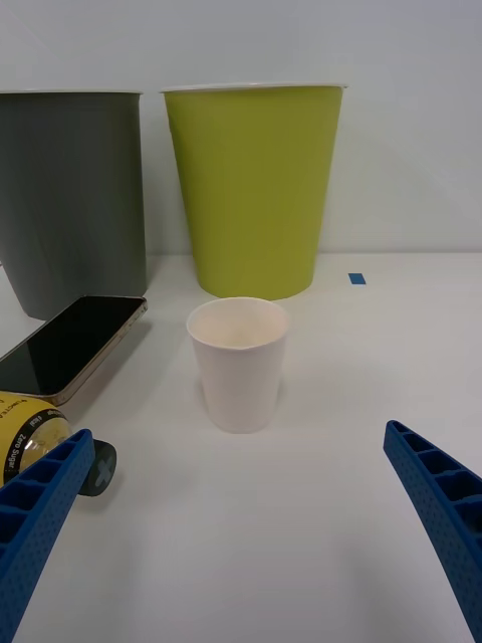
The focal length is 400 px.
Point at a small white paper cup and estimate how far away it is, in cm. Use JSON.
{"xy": [240, 362], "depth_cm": 24.9}
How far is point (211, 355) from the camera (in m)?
0.252
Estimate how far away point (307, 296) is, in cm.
48.9
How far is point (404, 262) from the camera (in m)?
0.582
